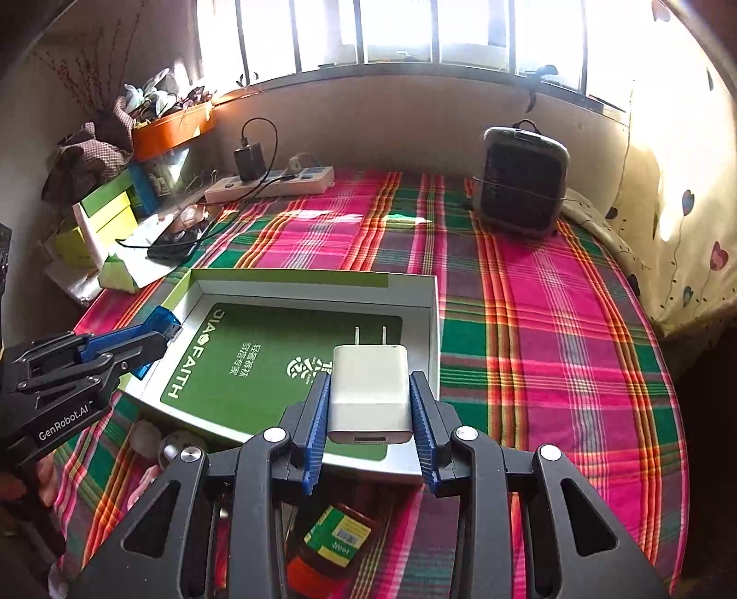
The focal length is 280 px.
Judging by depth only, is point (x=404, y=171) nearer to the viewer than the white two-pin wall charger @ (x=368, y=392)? no
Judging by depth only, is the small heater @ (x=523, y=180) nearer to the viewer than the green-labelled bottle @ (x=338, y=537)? no
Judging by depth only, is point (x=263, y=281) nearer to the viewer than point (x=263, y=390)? no
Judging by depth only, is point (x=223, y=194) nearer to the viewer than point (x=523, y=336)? no
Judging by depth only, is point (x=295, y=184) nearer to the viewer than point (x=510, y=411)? no
